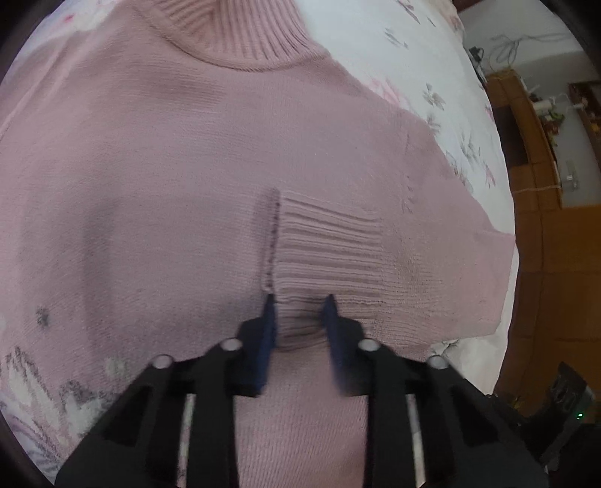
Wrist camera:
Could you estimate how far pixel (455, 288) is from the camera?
7.0 in

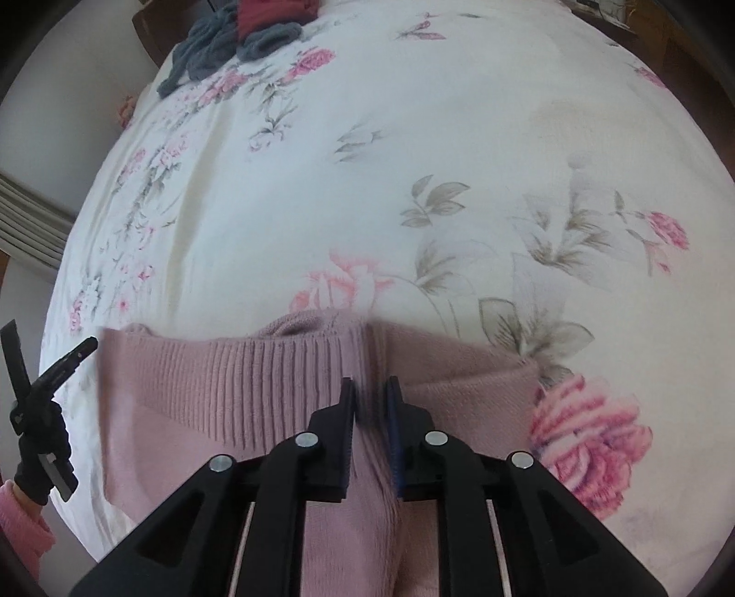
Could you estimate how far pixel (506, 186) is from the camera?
6.4 in

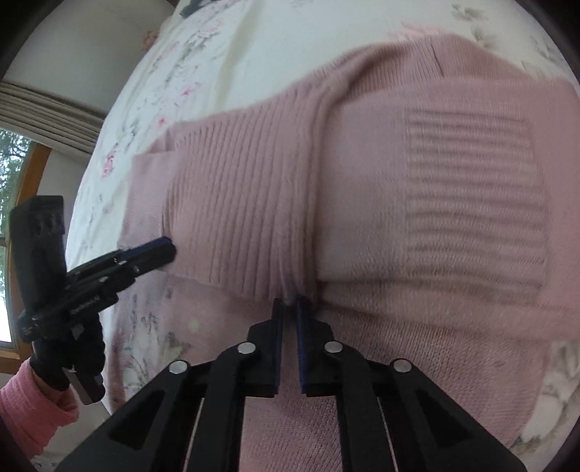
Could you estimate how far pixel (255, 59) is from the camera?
7.6 in

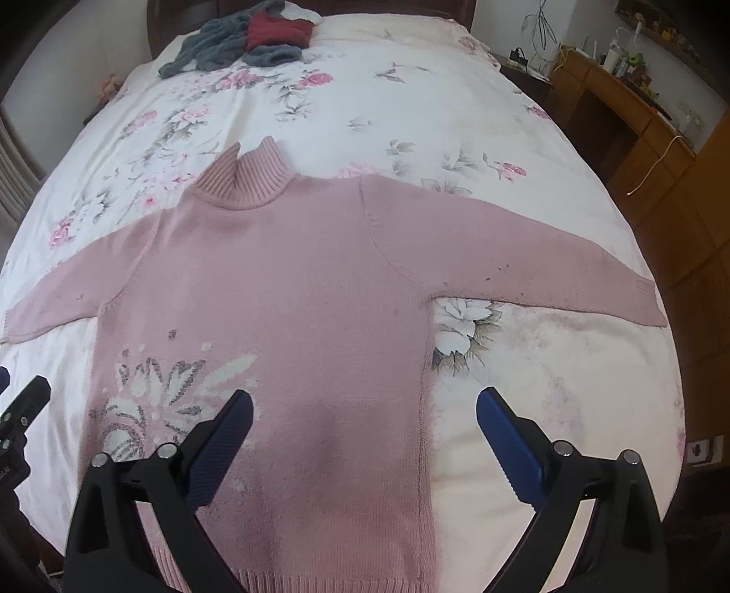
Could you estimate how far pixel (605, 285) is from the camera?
11.6 in

